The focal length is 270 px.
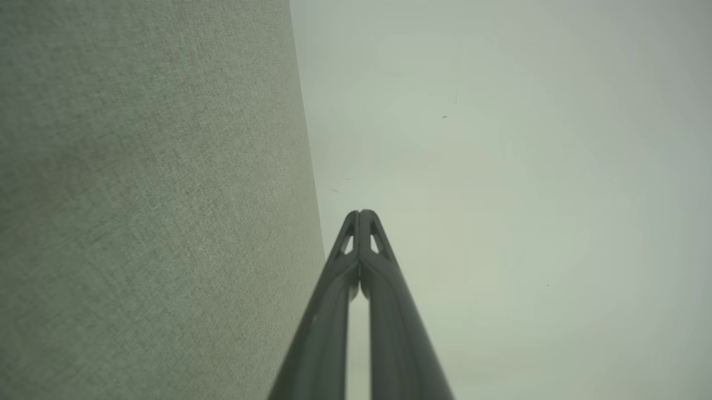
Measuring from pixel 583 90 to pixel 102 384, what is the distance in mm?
644

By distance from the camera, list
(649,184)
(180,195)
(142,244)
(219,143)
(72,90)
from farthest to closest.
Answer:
(649,184), (219,143), (180,195), (142,244), (72,90)

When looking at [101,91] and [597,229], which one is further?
[597,229]

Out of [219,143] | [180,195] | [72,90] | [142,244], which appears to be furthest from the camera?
[219,143]

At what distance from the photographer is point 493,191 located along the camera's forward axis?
1.685ft

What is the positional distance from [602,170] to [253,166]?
0.588m

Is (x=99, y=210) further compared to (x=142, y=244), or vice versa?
(x=142, y=244)

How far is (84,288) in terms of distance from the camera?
0.383 feet

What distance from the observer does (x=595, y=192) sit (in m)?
0.495

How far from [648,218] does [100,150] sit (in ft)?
2.607

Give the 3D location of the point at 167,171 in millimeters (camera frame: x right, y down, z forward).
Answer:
(-115, -25, 162)

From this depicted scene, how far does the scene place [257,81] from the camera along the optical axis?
27.7 centimetres

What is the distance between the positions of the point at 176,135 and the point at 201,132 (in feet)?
0.084

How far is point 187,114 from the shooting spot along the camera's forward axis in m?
0.178

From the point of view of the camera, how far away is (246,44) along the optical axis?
25.6 centimetres

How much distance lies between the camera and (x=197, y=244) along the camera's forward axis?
18.7 cm

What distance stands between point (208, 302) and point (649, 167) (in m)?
0.710

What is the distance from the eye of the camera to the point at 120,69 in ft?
0.429

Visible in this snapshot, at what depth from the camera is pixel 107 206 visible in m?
0.126

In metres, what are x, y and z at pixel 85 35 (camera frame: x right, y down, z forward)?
(-0.122, -0.080, 0.113)

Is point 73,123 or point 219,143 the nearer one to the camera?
point 73,123

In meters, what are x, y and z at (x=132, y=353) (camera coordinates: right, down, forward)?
(-0.121, 0.076, 0.140)

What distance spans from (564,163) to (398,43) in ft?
1.188
